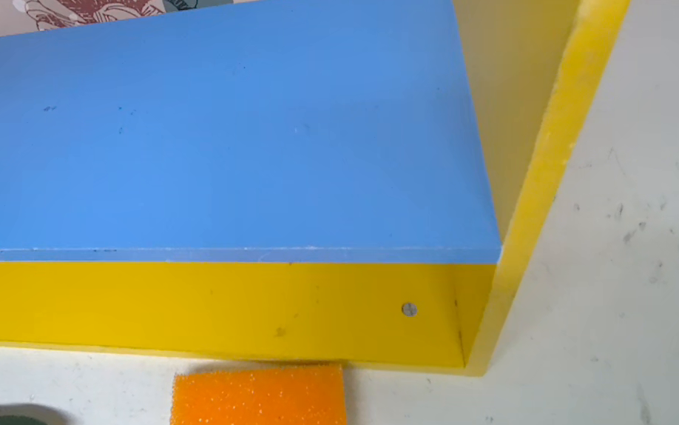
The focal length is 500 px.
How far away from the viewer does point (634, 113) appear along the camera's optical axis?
46.4 cm

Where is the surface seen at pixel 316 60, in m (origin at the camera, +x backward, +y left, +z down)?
(-0.313, 0.016, -0.090)

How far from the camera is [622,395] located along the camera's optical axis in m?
0.344

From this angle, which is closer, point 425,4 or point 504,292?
point 504,292

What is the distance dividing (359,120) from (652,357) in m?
0.229

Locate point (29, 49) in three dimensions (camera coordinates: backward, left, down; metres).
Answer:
(-0.353, 0.248, -0.122)

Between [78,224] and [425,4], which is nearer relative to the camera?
[78,224]

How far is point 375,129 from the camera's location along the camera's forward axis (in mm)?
278

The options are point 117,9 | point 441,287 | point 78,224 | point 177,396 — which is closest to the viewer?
point 78,224

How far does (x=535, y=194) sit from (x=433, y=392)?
7.21 inches

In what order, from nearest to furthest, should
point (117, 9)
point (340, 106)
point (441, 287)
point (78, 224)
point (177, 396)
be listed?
point (78, 224)
point (340, 106)
point (177, 396)
point (441, 287)
point (117, 9)

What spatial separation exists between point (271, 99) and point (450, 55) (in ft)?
0.347

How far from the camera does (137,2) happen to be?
0.568m

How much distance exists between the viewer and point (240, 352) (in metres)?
0.352

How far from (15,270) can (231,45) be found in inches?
10.70

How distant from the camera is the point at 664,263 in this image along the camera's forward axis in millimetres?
390

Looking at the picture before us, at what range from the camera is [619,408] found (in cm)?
34.0

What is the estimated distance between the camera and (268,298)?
1.223 ft

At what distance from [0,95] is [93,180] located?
0.135 m

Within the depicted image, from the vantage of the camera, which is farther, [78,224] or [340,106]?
[340,106]

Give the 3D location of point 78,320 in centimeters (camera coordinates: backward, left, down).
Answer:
(-36.8, 20.8, 8.1)

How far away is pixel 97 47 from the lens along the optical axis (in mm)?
345

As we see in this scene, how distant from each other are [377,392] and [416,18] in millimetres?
226
